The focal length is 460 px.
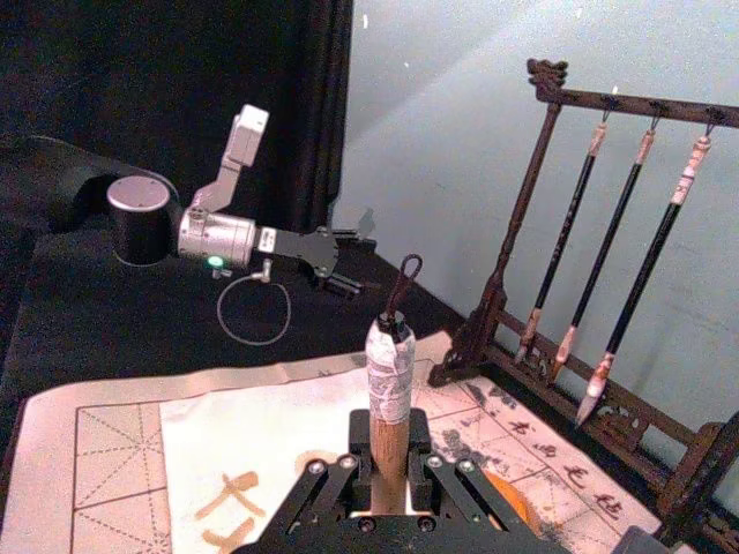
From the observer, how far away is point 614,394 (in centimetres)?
40.4

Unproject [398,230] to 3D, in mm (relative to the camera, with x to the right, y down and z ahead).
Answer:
(64, -95, 913)

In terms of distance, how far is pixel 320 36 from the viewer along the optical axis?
995 millimetres

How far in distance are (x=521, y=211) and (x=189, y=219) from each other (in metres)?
0.352

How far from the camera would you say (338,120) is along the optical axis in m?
1.066

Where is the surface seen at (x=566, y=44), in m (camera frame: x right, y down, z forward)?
(0.251, -0.294, 0.567)

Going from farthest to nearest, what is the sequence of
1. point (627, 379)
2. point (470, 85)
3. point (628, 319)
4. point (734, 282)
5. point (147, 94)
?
point (147, 94) → point (470, 85) → point (627, 379) → point (734, 282) → point (628, 319)

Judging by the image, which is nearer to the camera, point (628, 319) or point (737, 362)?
point (628, 319)

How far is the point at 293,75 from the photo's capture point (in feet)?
3.363

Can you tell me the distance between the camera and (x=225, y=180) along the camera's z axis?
443 mm

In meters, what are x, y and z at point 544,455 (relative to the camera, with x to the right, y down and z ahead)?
(0.182, 0.182, 0.462)

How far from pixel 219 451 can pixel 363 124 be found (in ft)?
2.595

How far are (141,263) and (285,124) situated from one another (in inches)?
25.77

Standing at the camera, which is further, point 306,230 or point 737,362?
point 306,230

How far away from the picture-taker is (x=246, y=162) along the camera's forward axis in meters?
0.421

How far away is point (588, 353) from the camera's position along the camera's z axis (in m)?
0.569

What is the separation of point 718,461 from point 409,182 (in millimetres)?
651

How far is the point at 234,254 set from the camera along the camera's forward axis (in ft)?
1.628

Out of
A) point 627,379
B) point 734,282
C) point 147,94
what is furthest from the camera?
point 147,94

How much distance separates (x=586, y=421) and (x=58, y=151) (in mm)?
597

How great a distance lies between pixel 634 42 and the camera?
49.7 cm

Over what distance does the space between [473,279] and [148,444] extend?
52.1 cm

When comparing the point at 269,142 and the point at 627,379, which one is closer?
the point at 627,379
